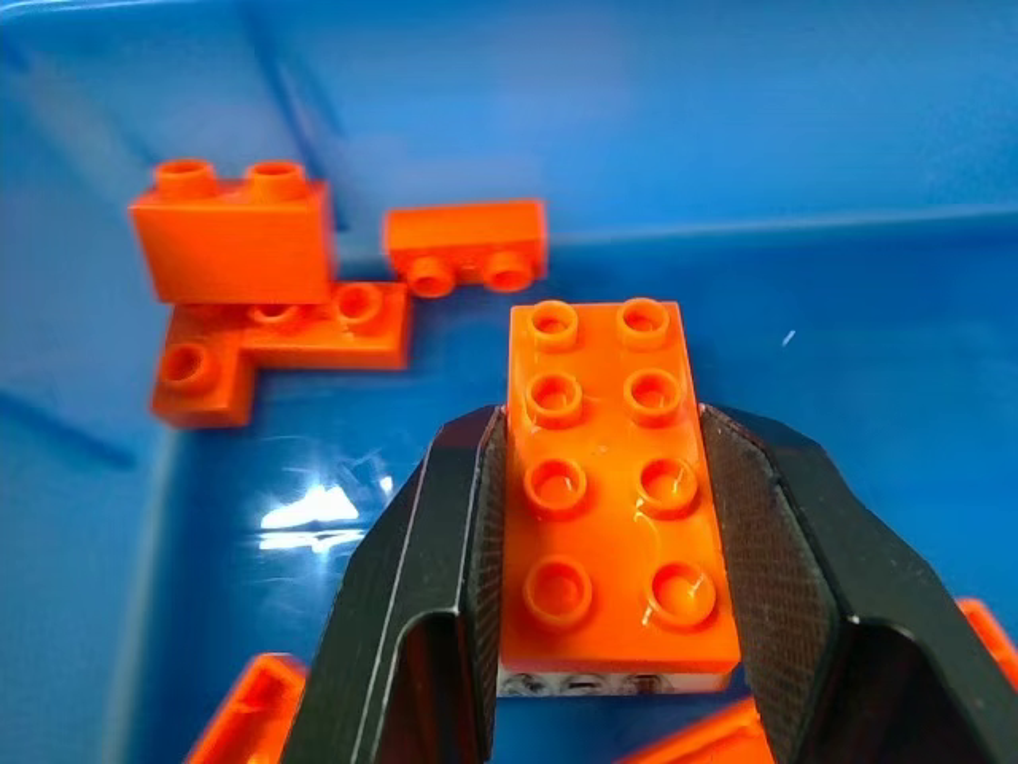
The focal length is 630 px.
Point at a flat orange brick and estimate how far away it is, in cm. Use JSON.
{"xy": [613, 479], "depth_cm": 9.7}
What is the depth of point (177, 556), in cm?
11.7
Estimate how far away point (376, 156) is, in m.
0.118
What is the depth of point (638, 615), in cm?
8.7
